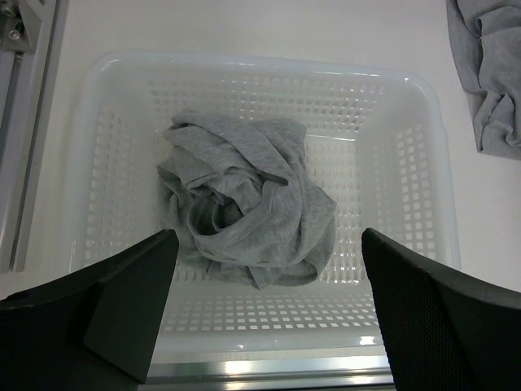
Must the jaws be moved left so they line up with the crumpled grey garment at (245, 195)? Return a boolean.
true

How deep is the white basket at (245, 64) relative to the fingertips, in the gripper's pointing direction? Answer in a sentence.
It's 21.0 cm.

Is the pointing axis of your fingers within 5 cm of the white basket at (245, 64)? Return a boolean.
true

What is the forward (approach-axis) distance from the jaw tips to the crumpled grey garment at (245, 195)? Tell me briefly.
Close to 9.1 cm.

